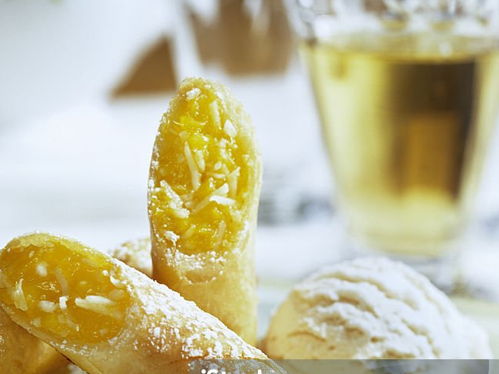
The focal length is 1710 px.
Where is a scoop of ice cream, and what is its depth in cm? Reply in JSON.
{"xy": [371, 317], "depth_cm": 50.9}
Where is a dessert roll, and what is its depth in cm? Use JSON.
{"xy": [134, 341], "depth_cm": 45.1}
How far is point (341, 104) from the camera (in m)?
0.664
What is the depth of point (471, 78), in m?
0.645
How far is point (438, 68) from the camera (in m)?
0.640
